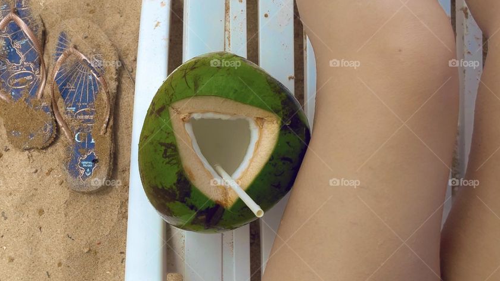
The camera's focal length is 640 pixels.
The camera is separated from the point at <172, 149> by 0.643m.
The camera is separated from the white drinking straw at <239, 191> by 0.631m.
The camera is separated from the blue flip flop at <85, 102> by 0.914m.
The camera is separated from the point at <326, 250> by 0.600m.
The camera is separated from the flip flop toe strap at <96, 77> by 0.919m.
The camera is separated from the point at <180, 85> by 0.665m.
